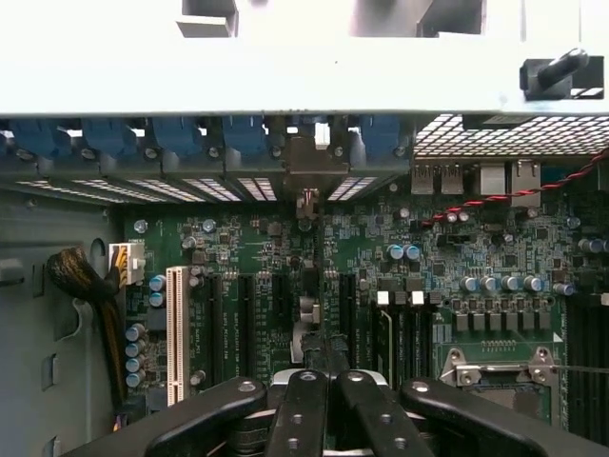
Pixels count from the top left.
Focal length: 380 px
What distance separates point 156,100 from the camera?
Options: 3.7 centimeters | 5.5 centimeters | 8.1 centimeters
8.1 centimeters

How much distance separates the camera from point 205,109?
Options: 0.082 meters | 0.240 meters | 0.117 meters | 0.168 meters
0.082 meters

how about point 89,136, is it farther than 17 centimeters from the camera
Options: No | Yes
No

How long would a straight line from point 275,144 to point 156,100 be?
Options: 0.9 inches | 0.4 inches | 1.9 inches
1.9 inches

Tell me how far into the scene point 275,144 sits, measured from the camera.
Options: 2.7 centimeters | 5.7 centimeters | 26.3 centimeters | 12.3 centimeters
12.3 centimeters

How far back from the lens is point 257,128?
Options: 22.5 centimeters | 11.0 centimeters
11.0 centimeters

